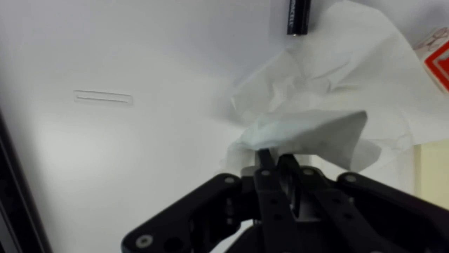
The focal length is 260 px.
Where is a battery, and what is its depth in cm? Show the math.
Location: (298, 17)
Endpoints: (288, 16), (309, 18)
Size in pixels = √((309 − 288)² + (18 − 16)²) = 21 px
Real size ≈ 1.4 cm
Depth = focal length × real size / size in pixels = 260 × 1.4 / 21 = 17.3 cm
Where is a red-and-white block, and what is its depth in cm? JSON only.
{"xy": [438, 59], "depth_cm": 15.0}
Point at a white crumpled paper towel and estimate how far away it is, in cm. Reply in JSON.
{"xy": [301, 131], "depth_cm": 14.2}
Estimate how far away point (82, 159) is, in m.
0.264
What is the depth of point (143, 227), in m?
0.090
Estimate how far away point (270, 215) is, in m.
0.089
